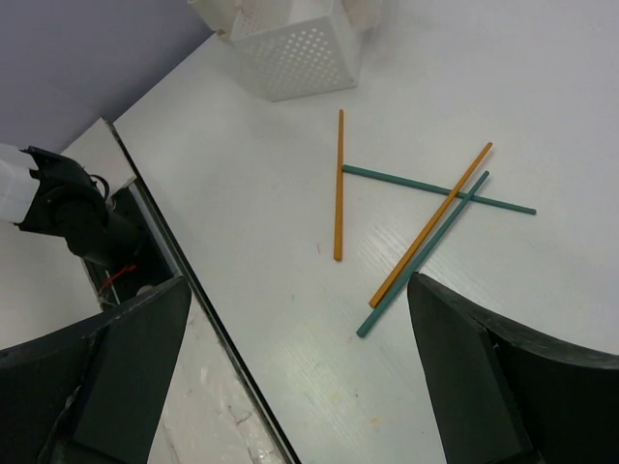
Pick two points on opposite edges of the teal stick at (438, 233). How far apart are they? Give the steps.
Real span ≈ 18.7 cm
Edge pixels: (358, 336), (487, 172)
Span in the image = √((487 − 358)² + (336 − 172)²) = 209 px
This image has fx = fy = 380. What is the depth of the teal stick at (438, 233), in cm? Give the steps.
Depth = focal length × real span / span in the image = 380 × 18.7 / 209 = 34.0 cm
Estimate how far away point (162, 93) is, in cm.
59.9
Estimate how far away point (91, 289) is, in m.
0.48
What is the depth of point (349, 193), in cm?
39.6
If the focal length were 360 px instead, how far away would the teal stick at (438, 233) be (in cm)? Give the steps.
Depth = focal length × real span / span in the image = 360 × 18.7 / 209 = 32.2 cm
